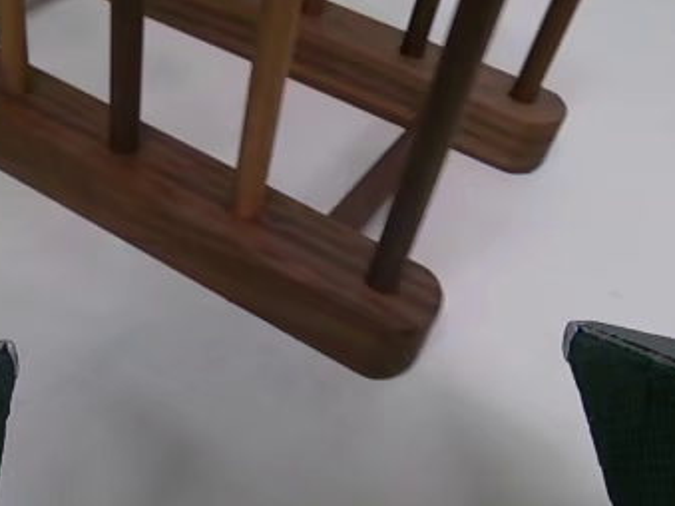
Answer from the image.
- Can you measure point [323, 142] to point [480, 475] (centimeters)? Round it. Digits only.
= 12
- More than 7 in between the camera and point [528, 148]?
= Yes.
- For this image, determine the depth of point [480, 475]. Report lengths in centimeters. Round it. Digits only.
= 16
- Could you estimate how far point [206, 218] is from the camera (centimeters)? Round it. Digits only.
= 18
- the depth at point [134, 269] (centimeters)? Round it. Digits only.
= 19
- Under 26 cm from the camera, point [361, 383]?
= Yes.
